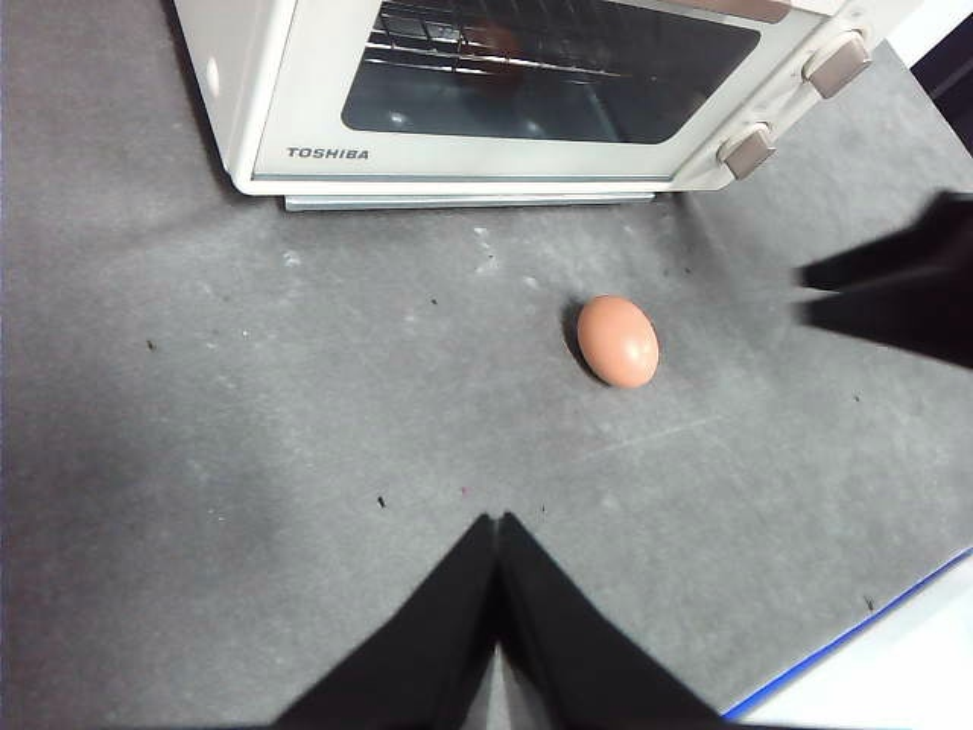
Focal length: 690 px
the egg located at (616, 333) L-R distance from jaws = Right by 2.7 in.
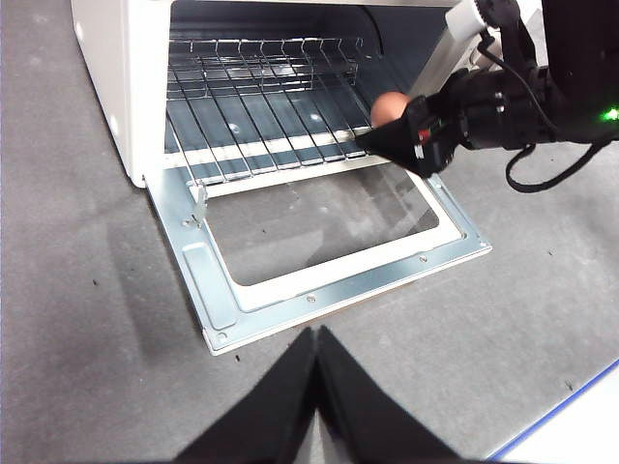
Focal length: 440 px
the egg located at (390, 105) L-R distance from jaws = Right by 2.8 in.
